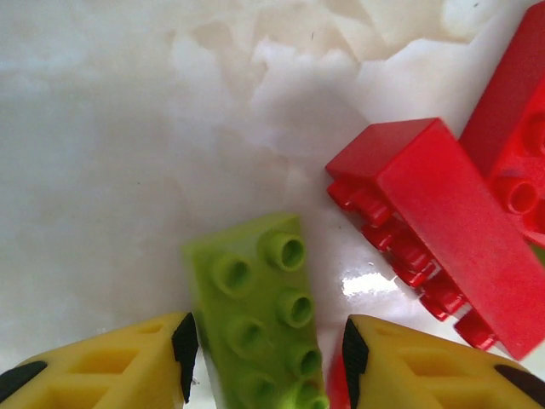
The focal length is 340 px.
Please verify whether the lens is less than 140 mm from the lime green lego located at <255, 298>.
Yep
Estimate the distance from the camera to pixel <427, 33>. Report lengths in mm. Roughly is fine.
Around 96 mm
how far away is pixel <458, 52> from the camera in this shot
Report lengths in mm. Roughly is fine.
Around 98 mm
